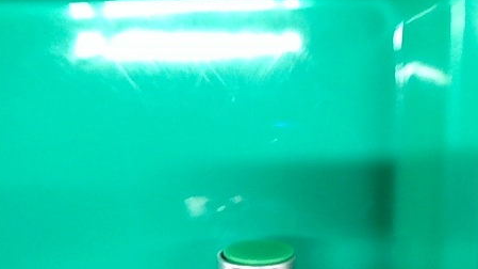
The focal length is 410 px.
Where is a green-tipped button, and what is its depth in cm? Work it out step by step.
Pixel: (257, 253)
Opposite edges: (224, 254), (293, 254)
Apparent size = 293 - 224 = 69 px
True size ≈ 2.3 cm
Depth = focal length × true size / apparent size = 410 × 2.3 / 69 = 13.7 cm
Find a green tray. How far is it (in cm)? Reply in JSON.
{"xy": [174, 86], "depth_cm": 16.4}
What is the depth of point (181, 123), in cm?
16.6
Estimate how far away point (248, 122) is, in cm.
16.5
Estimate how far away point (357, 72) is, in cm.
16.1
